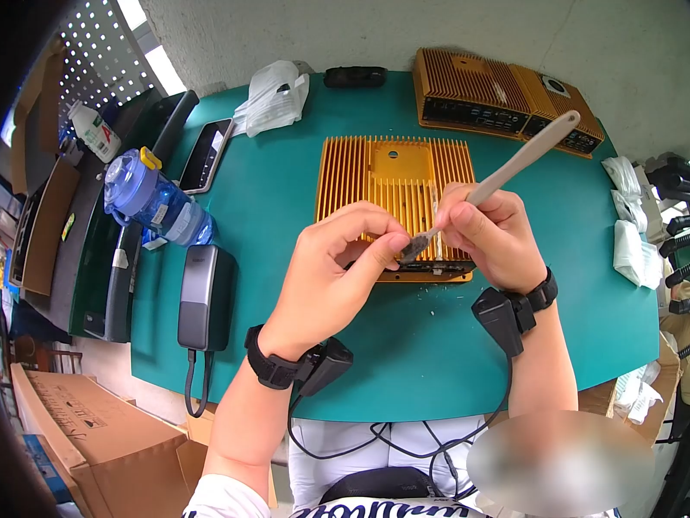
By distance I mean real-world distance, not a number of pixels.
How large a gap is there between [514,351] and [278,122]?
44.3 cm

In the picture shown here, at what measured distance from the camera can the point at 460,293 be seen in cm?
29.8

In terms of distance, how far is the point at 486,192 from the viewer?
0.160 m

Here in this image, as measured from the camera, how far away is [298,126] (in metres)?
0.405

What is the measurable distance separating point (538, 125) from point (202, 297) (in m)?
0.569

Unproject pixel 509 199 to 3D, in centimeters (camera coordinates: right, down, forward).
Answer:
(12.6, -4.9, 17.5)

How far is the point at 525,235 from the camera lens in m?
0.177

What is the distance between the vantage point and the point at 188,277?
29.6 centimetres

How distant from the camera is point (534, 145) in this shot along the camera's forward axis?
130mm

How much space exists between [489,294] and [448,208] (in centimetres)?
9.4

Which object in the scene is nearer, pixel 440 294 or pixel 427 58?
pixel 440 294

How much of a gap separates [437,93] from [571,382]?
0.425 meters

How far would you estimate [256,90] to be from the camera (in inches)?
15.43

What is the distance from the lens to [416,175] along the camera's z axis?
28.8cm

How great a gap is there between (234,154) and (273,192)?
12.2cm

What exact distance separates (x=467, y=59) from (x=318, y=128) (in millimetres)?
310

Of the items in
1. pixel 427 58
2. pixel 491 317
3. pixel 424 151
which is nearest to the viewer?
pixel 491 317

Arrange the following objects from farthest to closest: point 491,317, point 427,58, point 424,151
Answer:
point 427,58 → point 424,151 → point 491,317

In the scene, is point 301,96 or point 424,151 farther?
point 301,96

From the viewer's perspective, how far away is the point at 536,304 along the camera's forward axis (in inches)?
7.58

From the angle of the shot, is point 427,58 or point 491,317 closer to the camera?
point 491,317

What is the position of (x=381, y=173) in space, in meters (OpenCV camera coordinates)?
(0.040, -0.098, 0.293)

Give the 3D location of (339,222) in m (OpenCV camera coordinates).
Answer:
(-0.004, -0.026, 0.187)
